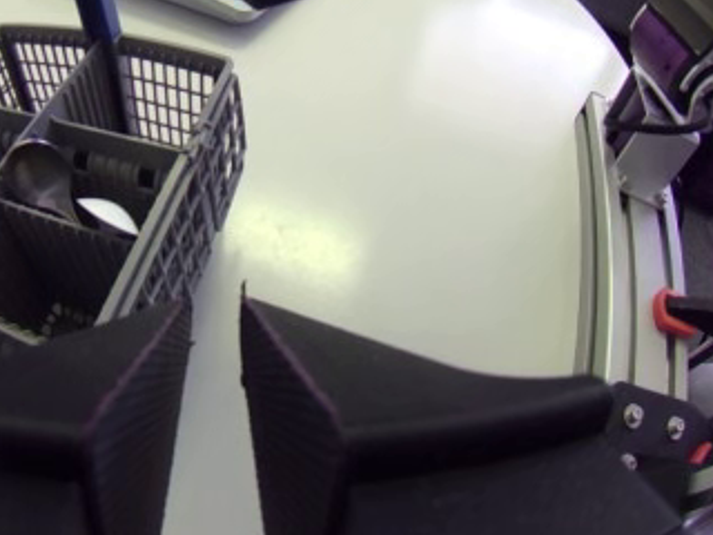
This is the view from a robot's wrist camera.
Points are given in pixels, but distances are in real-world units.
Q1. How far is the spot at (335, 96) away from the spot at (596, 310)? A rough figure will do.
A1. about 10in

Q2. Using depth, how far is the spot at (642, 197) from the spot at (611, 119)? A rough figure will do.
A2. about 3in

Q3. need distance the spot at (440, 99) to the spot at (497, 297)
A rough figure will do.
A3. about 7in

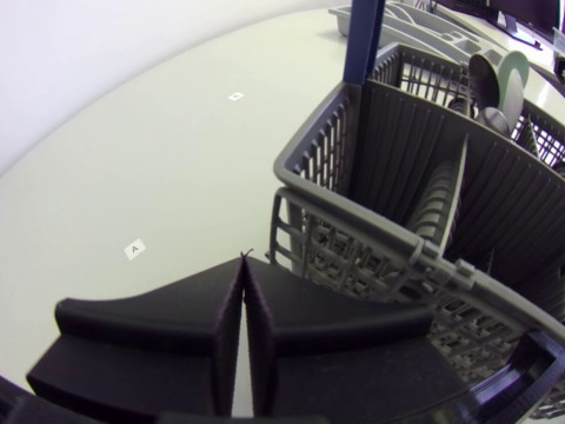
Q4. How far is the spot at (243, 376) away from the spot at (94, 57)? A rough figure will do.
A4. about 21in

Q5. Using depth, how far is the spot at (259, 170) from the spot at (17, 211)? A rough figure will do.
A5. about 14in

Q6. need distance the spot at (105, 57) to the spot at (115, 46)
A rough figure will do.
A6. about 1in

